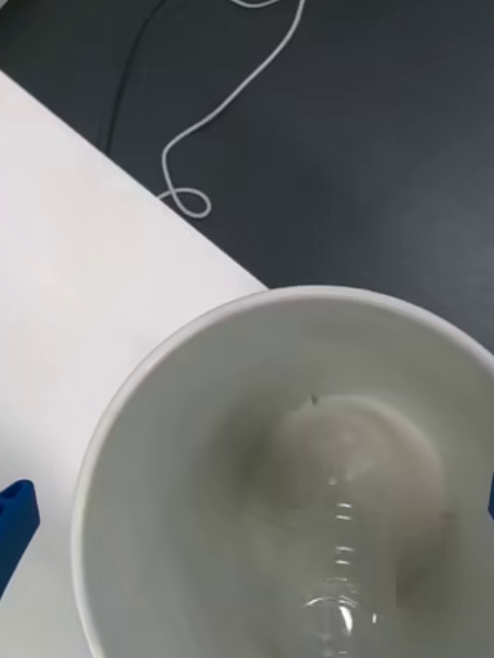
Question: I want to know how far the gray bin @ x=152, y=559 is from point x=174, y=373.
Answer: approx 10.5 cm

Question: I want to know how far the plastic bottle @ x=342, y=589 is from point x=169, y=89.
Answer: approx 132.7 cm

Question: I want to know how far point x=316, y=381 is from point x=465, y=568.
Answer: approx 14.6 cm

